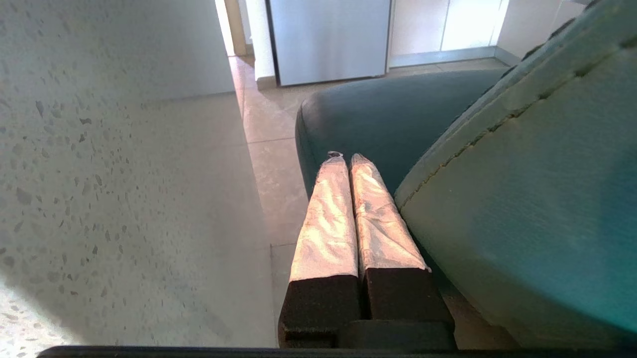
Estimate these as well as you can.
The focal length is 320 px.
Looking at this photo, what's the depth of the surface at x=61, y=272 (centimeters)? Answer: About 12.5 centimeters.
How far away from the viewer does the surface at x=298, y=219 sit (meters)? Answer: Somewhere near 1.117 meters.
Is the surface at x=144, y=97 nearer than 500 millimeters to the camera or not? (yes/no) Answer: Yes.
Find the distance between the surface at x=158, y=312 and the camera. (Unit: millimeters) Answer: That's 199 millimeters.
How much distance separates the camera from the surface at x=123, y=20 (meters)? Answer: Its depth is about 0.197 meters.
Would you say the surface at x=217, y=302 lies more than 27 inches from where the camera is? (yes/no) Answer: No.
